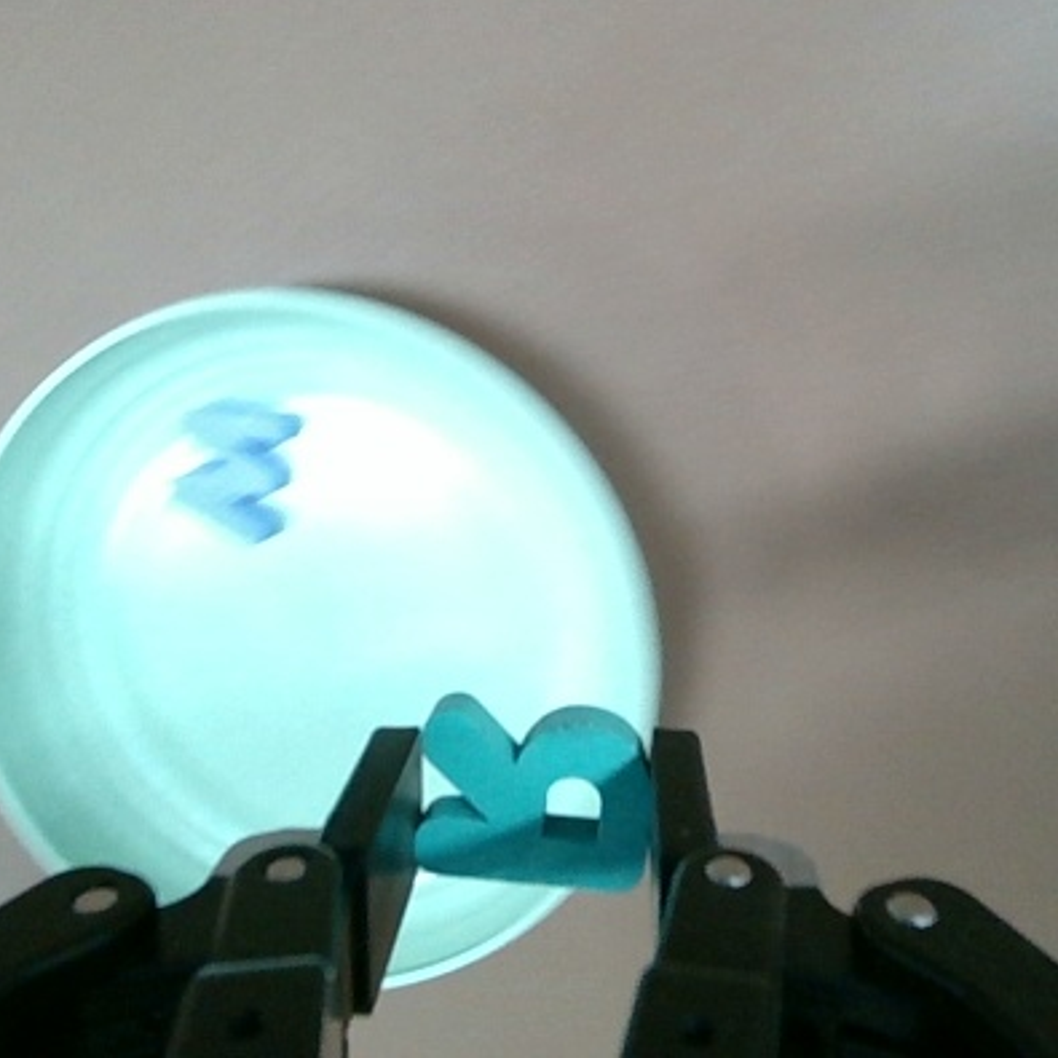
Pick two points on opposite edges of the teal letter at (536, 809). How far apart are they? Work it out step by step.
Actual span ≈ 2.4 cm
Edge pixels: (529, 882), (545, 716)
Span in the image = √((545 - 529)² + (882 - 716)²) = 167 px
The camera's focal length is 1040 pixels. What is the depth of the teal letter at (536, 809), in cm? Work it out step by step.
Distance from the camera = focal length · actual span / span in the image = 1040 · 2.4 / 167 = 14.9 cm
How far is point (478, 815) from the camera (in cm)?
14.8
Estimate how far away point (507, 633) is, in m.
0.291
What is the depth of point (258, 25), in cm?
28.4
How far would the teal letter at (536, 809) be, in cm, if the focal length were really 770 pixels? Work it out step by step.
Distance from the camera = focal length · actual span / span in the image = 770 · 2.4 / 167 = 11.1 cm
